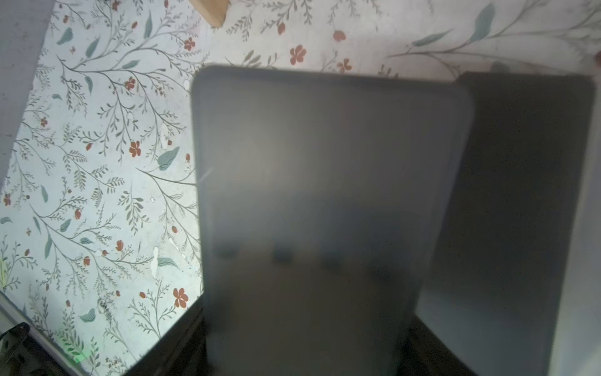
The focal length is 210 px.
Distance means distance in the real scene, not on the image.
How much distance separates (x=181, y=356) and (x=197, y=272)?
0.163 meters

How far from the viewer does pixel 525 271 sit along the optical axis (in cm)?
12.7

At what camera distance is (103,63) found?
0.268 metres

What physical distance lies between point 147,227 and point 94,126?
0.148 metres

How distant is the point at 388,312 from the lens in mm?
63

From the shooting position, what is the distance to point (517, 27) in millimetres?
148

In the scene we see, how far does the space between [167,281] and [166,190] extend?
0.089m

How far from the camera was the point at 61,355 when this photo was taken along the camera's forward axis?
256 millimetres

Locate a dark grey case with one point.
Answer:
[326,179]

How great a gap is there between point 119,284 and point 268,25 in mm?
306

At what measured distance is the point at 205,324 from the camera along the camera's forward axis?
0.069m

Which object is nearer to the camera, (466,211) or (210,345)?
(210,345)

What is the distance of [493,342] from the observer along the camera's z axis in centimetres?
12.9

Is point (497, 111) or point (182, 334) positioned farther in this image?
point (497, 111)

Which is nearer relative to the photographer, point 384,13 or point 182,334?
point 182,334

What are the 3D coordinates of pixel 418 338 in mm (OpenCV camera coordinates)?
(39, 46, 68)

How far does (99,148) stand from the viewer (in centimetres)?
26.1

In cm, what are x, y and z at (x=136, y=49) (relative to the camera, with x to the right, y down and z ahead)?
(-19.4, -15.1, 25.3)
